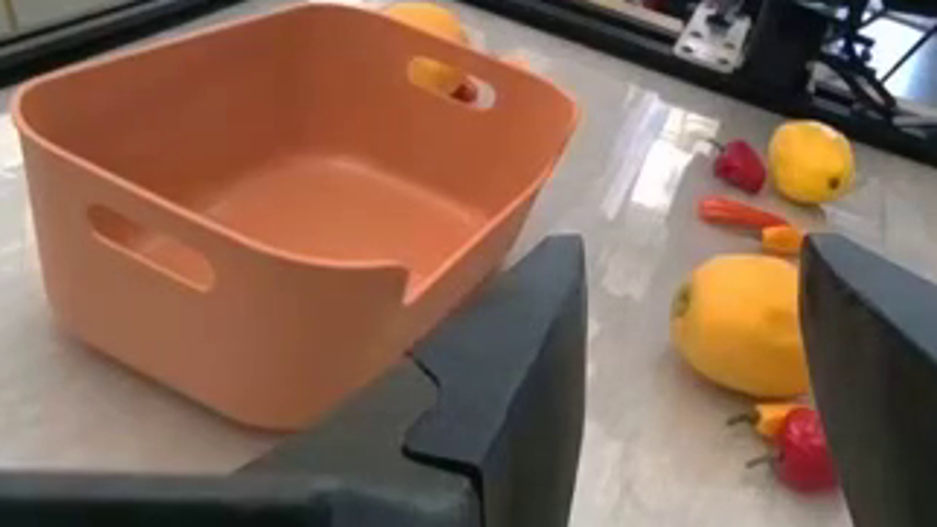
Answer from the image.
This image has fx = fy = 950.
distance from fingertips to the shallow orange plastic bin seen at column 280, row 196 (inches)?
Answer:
I'd put it at 14.1 in.
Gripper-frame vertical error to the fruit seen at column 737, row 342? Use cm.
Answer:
Move 15.2 cm down.
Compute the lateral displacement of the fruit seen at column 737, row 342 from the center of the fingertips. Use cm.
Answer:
4.1 cm right or so.
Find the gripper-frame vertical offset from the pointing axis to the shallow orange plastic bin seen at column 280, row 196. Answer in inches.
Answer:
Move the gripper 4.7 in down.
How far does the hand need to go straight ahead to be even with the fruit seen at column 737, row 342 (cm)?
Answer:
22.6 cm from the fingertips.
